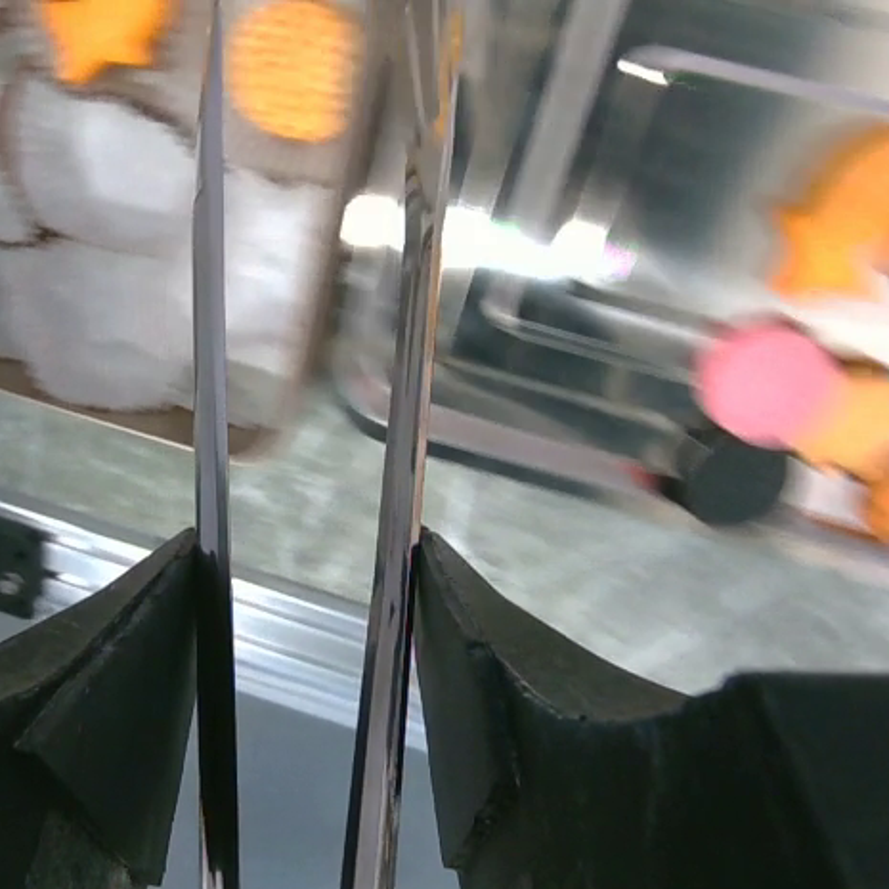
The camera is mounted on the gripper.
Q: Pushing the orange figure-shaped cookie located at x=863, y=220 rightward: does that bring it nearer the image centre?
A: no
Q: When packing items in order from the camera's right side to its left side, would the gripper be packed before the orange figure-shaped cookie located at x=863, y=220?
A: no
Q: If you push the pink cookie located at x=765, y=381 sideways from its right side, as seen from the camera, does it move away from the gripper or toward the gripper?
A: toward the gripper
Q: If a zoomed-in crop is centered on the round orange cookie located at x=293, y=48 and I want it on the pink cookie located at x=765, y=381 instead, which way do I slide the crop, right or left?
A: right
